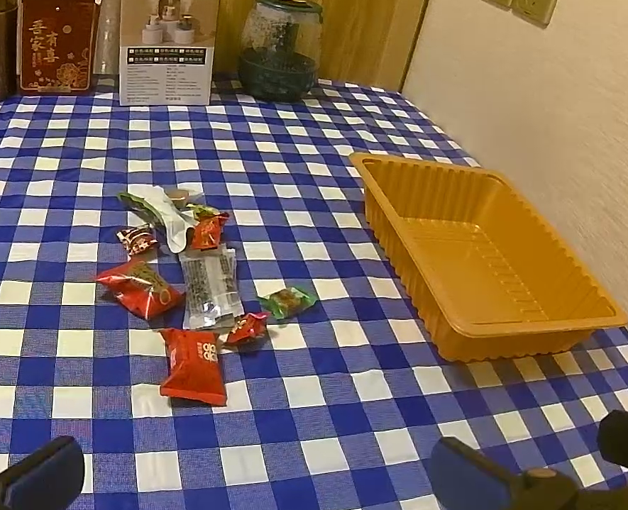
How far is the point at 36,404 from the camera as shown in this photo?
306 millimetres

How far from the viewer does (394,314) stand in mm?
465

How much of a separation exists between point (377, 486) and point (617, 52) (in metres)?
0.563

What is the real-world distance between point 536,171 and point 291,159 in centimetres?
33.7

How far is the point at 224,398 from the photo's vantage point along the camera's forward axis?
350 millimetres

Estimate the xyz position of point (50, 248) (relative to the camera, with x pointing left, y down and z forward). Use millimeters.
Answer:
(234, -10, 433)

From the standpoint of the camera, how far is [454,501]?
4.52 inches

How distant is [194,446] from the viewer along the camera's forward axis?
31.5 centimetres

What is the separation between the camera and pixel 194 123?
692 millimetres

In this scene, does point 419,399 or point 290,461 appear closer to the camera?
point 290,461

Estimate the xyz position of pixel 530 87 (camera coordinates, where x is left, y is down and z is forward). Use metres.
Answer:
(-0.309, -0.242, 0.685)

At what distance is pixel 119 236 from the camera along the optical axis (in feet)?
1.525

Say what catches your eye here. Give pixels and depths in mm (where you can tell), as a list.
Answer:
- white carton [167, 38]: 665 mm
- clear sachet [210, 284]
- orange plastic tray [542, 333]: 395 mm
- red box [57, 42]: 640 mm
- big red packet [192, 366]: 346 mm
- glass jar [281, 47]

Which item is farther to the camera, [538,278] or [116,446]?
[538,278]

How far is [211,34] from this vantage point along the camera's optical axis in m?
0.680

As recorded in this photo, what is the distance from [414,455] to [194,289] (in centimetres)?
21.2

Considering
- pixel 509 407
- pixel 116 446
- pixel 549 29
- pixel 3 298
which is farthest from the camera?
pixel 549 29

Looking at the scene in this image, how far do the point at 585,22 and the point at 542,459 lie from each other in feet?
1.751
